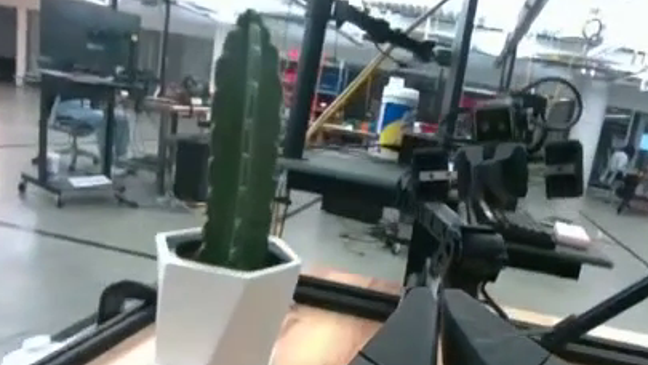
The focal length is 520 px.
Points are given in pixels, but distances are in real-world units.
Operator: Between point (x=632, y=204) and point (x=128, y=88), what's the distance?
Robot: about 4.36 m
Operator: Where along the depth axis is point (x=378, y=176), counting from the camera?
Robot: about 1.15 m
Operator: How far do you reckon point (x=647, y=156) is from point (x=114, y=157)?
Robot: about 4.56 m
